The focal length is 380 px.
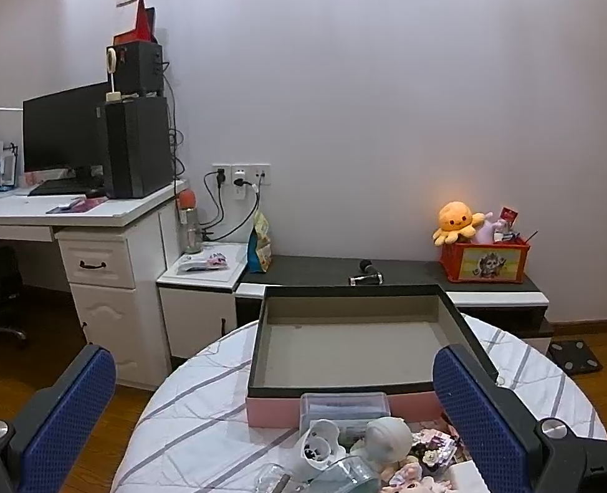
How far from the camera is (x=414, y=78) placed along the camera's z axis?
53.98 inches

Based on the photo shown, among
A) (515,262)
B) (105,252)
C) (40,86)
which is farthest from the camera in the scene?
(40,86)

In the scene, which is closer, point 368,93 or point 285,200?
point 368,93

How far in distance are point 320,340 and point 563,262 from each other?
1.59 m

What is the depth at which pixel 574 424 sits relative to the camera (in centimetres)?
34.3

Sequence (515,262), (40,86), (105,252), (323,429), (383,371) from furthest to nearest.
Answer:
1. (40,86)
2. (515,262)
3. (105,252)
4. (383,371)
5. (323,429)

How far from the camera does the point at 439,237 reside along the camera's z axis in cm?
143.3

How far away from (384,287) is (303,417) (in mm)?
297

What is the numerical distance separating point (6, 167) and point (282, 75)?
1.59 metres

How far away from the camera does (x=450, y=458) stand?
0.32 m

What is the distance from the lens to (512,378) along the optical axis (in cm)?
44.3

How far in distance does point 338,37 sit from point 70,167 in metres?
1.27

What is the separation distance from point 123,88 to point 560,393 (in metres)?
1.49

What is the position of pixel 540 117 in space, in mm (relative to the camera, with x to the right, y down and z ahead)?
(1028, -537, 1353)

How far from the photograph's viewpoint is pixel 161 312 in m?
1.39

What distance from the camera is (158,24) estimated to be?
137.2 centimetres

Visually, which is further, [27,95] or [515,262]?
[27,95]

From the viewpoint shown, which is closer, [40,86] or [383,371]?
[383,371]

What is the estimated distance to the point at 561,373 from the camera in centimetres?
43.7

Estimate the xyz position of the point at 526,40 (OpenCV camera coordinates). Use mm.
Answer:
(962, -847, 1250)

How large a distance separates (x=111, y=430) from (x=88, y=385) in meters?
1.37

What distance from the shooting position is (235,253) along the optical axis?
1544 mm

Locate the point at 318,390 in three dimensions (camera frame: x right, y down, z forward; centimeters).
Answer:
(1.7, 14.5, 37.0)
